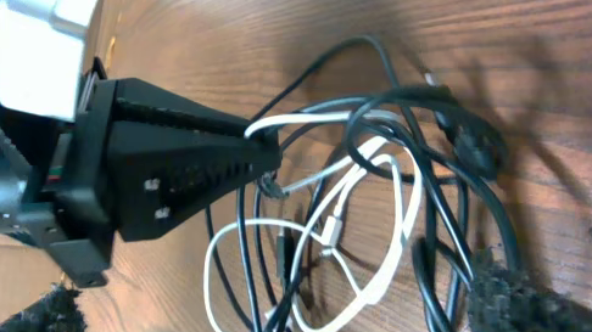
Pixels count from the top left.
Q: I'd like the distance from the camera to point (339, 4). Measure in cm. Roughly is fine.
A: Around 28 centimetres.
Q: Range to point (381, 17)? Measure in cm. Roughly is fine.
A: Around 25 centimetres.
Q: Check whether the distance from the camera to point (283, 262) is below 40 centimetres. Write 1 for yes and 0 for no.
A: 1
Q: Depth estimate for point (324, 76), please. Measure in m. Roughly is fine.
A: Around 0.28 metres.
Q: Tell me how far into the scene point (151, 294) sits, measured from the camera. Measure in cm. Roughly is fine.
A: Around 45 centimetres.
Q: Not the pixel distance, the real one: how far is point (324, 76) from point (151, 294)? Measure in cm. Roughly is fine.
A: Around 33 centimetres.
